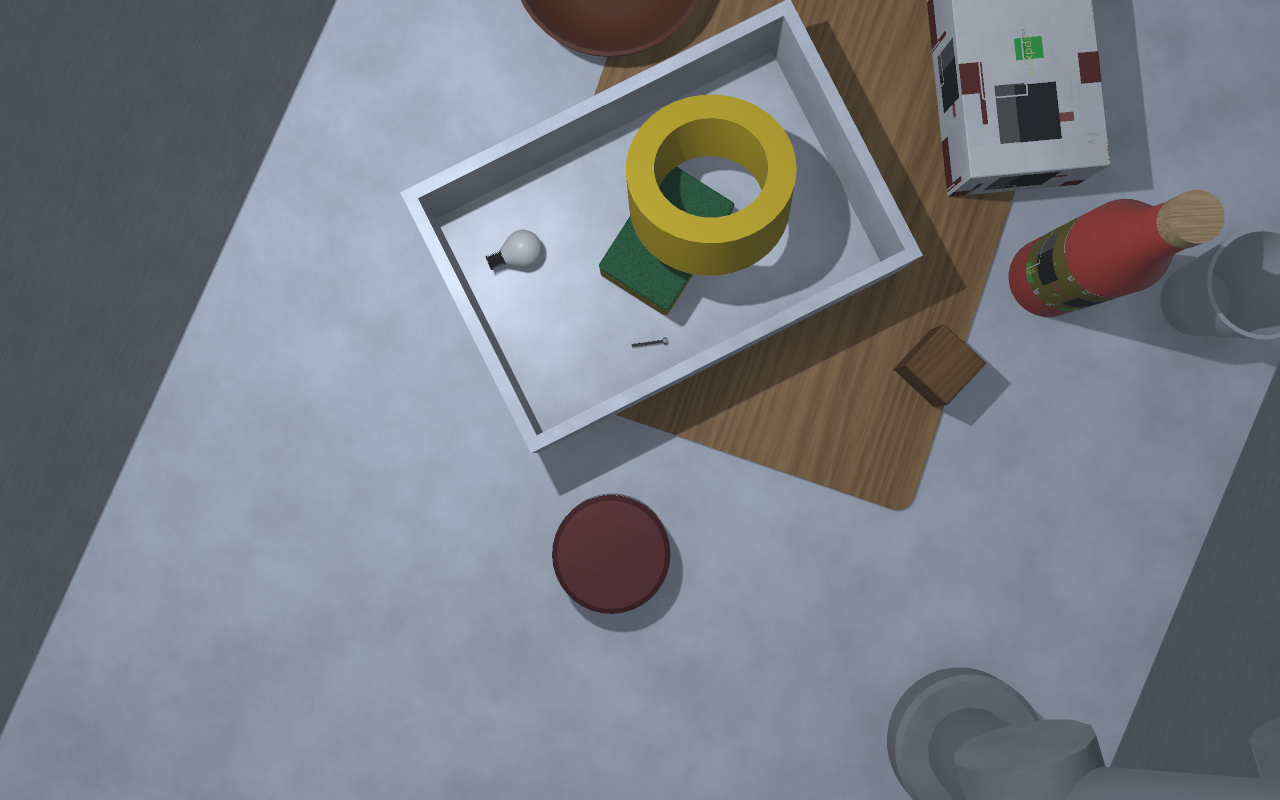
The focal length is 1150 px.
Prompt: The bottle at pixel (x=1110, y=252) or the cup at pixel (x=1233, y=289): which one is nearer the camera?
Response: bottle

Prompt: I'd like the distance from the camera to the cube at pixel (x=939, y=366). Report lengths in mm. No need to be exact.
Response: 820

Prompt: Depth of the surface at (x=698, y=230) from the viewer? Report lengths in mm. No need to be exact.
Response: 751

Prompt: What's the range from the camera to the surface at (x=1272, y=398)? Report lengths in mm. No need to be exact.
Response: 1571

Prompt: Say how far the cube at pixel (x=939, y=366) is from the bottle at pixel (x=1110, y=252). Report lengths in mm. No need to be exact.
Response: 152

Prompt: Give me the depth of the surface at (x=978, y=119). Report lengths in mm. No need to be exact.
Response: 806

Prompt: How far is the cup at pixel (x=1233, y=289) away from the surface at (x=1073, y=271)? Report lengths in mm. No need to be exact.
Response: 194

